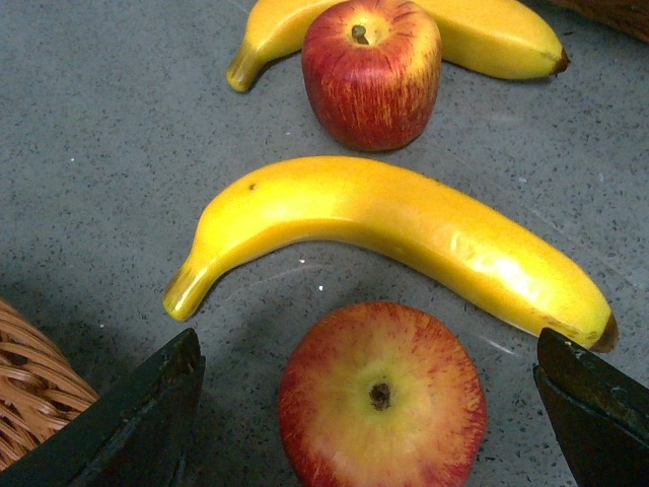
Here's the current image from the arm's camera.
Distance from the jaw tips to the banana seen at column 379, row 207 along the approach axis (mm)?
Around 82 mm forward.
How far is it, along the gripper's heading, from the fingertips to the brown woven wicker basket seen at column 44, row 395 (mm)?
I'd say 11 mm.
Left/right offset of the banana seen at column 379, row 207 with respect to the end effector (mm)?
Close to 15 mm right.
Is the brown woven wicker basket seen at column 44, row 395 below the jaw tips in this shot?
Yes.
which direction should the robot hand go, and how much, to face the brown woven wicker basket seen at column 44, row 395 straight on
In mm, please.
99 mm left and 36 mm down, then it's aligned.
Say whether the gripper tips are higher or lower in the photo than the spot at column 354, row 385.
In the photo, the gripper tips appear higher than the spot at column 354, row 385.
